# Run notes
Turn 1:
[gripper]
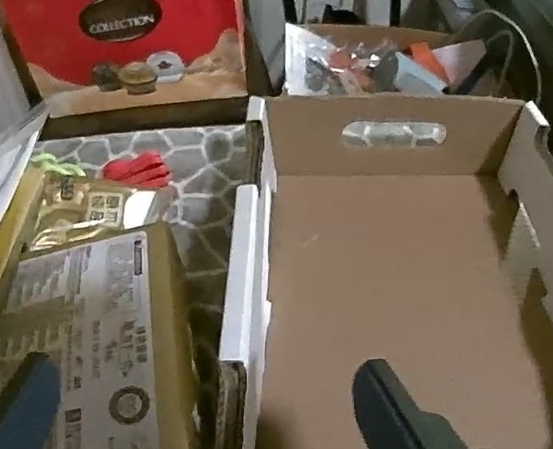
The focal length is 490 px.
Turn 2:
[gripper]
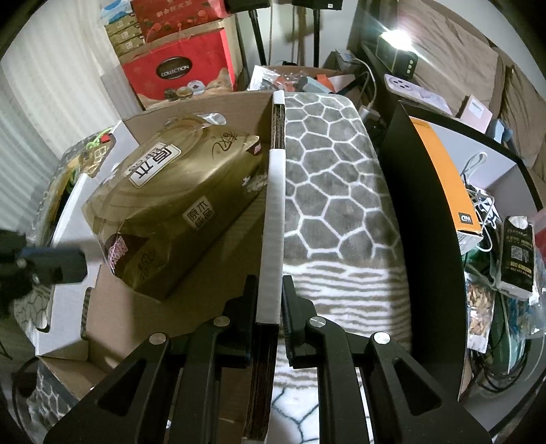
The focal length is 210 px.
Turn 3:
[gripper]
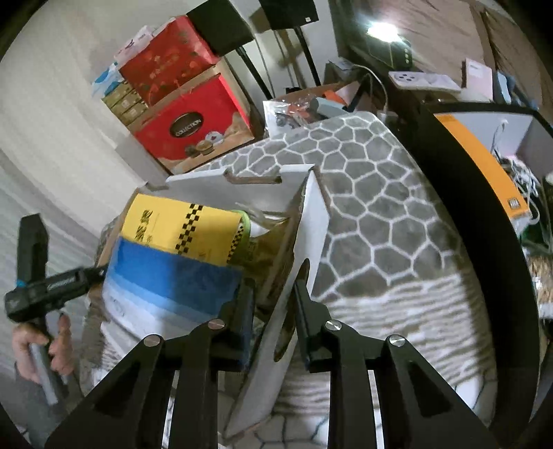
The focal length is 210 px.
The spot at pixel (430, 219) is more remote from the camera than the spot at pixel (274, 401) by 3.0 centimetres.
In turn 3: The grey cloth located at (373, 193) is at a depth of 18.2 centimetres.
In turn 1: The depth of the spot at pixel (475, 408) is 20.8 centimetres.
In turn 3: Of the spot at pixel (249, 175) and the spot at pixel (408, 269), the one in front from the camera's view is the spot at pixel (408, 269).
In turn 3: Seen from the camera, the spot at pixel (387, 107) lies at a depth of 39.1 centimetres.
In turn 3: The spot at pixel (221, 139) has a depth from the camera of 62.0 centimetres.
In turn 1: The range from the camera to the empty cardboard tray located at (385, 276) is 26.4 centimetres.
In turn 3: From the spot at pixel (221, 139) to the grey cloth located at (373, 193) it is 56.5 centimetres.
